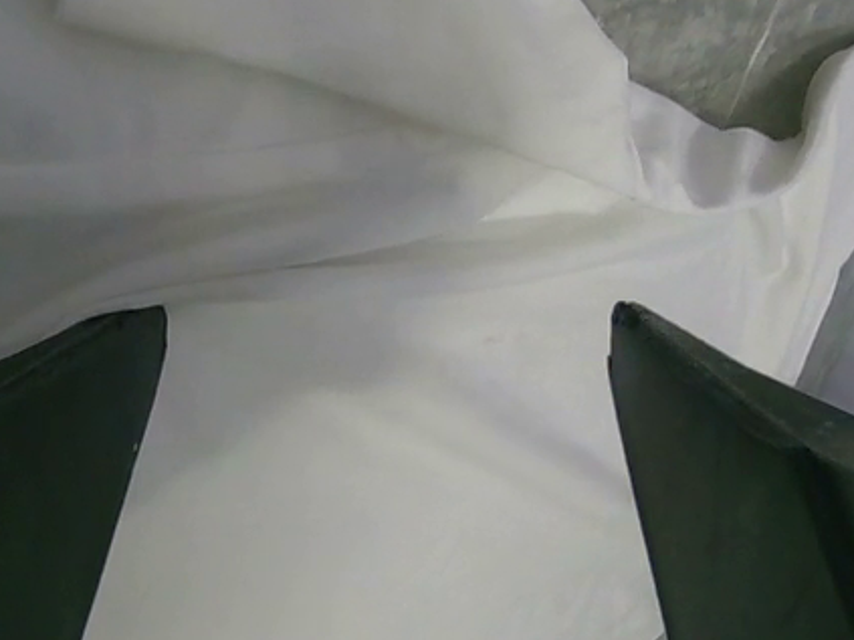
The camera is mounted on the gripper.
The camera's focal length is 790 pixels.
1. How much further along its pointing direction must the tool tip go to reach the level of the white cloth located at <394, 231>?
Approx. 0.04 m.
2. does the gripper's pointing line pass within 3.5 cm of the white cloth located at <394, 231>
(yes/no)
yes
